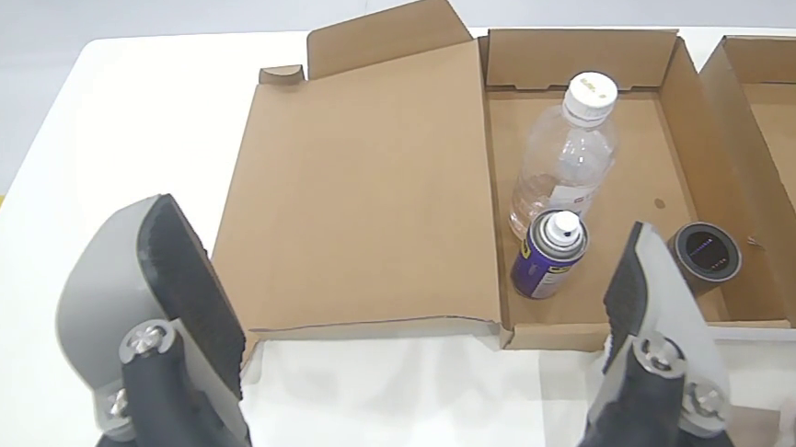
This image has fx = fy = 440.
depth of the black cylinder
approx. 350mm

I need the width of the blue spray can.
approx. 44mm

What is the distance between the camera and the blue spray can?
approx. 316mm

